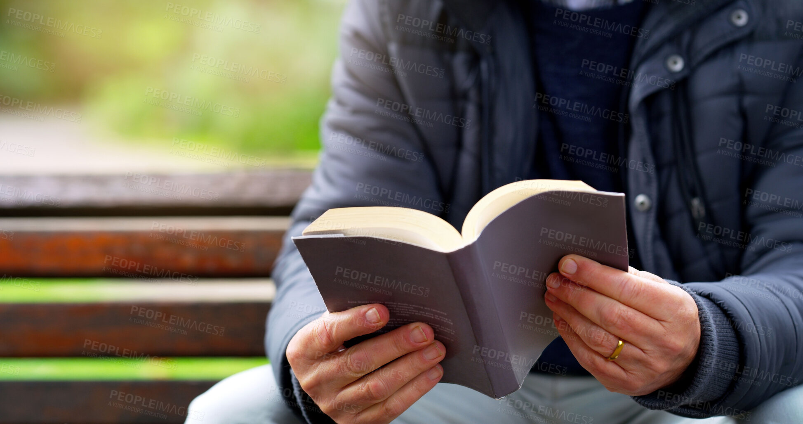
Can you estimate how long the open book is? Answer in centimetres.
Maybe 23.0 cm.

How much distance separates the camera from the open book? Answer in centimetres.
Estimated at 54.8 cm.

